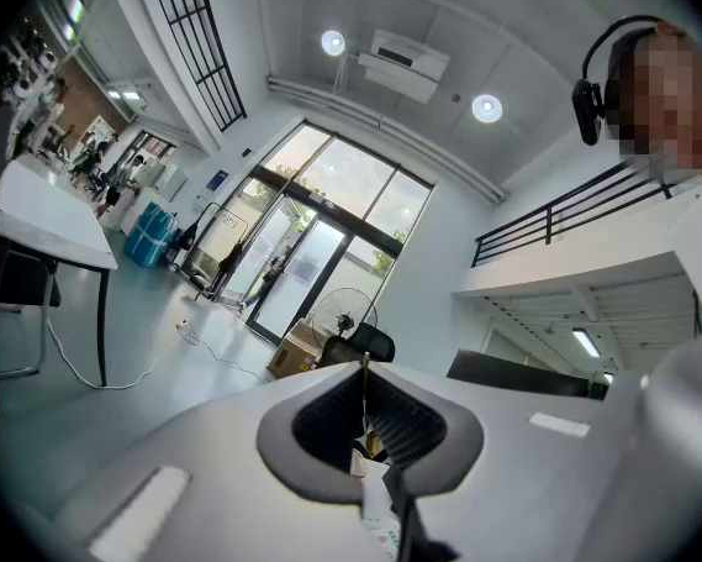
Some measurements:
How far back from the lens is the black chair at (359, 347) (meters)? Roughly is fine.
1.08 m
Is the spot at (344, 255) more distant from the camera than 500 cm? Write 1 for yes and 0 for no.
0
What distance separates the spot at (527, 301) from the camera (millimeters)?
2316 mm
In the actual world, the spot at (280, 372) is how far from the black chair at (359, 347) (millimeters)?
1626 mm
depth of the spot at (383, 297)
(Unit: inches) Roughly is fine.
118 in
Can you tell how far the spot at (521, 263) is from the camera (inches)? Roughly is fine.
71 in
